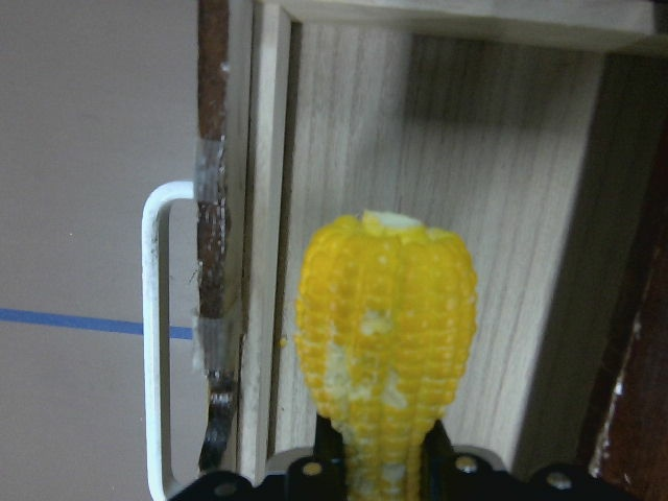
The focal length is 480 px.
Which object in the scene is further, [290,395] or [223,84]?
[290,395]

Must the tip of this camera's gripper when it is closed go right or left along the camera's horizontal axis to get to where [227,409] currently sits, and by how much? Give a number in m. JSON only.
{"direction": "left", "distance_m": 0.058}

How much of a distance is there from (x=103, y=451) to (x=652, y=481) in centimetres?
39.7

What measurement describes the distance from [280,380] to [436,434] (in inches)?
5.54

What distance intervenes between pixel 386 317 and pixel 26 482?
442mm

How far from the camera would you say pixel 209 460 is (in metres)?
0.20

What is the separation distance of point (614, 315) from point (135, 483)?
1.335 ft

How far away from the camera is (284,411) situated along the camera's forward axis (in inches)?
10.36

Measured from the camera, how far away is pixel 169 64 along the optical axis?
1.069ft

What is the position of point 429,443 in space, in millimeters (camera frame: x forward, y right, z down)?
(127, 24, 50)

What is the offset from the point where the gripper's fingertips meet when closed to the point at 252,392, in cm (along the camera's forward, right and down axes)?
(5.4, -5.0, 0.5)

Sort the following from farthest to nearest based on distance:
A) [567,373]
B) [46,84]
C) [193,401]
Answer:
[193,401] > [46,84] > [567,373]

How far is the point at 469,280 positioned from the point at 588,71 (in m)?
0.14

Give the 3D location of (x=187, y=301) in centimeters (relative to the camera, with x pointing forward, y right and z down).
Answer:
(37.1, -11.4, 3.7)

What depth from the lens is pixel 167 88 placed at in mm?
330

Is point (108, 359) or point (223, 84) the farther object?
point (108, 359)

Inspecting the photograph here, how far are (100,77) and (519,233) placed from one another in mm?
286

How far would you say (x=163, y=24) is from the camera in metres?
0.32

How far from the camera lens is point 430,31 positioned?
201 mm

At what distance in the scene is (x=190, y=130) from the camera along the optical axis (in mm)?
338

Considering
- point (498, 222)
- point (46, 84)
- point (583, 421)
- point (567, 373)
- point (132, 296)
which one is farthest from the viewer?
point (132, 296)

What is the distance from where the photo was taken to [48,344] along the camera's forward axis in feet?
1.24

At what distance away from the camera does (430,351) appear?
126 millimetres

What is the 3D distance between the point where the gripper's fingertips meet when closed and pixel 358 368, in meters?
0.04

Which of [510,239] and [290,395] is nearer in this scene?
[510,239]

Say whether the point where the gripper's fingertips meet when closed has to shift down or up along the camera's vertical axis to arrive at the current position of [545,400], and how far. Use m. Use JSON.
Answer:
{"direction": "down", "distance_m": 0.021}

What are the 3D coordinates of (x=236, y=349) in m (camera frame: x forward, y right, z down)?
(0.195, -0.040, 0.039)
